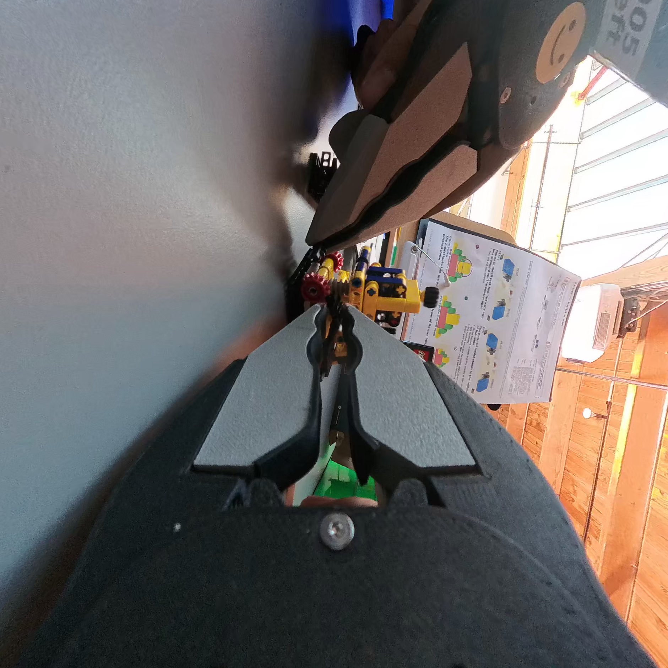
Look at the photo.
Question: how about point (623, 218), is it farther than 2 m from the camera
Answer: yes

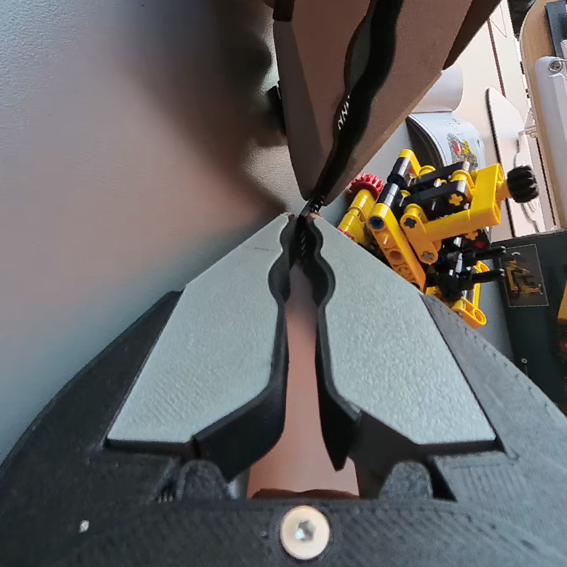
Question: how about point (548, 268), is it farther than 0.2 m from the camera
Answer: yes

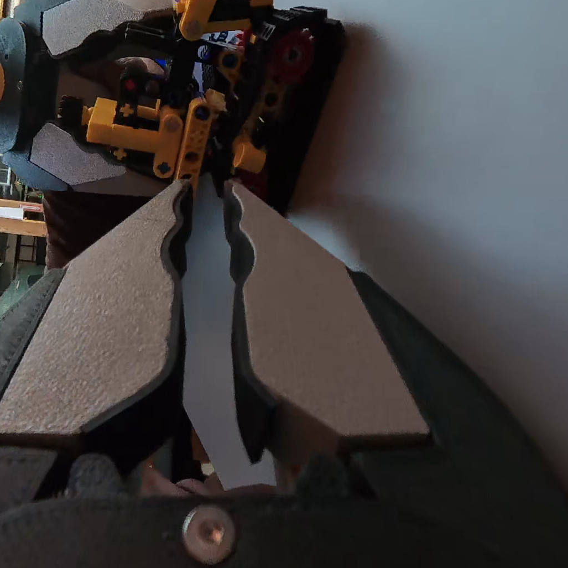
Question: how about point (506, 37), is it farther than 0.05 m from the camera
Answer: yes

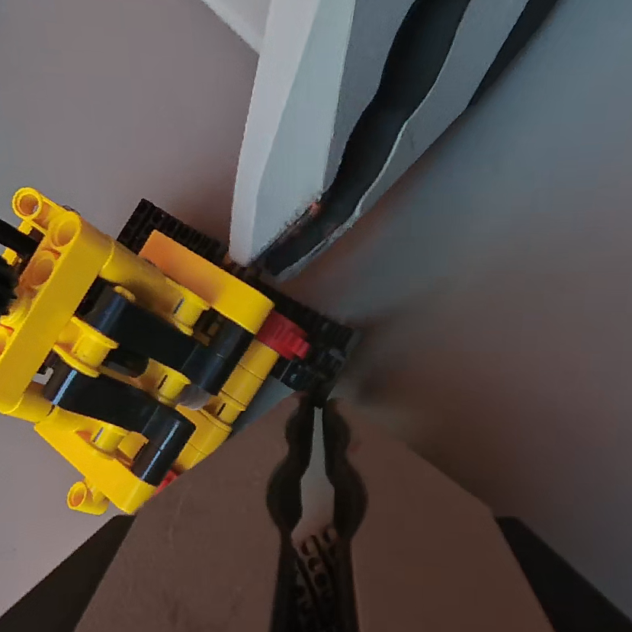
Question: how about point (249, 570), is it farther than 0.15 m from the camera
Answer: no

